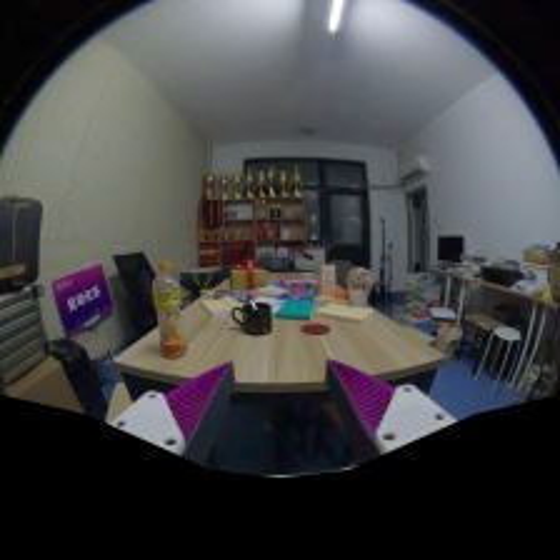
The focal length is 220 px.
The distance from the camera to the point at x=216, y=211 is 3.39 m.
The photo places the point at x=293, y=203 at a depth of 3.44 m.
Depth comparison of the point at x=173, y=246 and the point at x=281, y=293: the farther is the point at x=173, y=246.
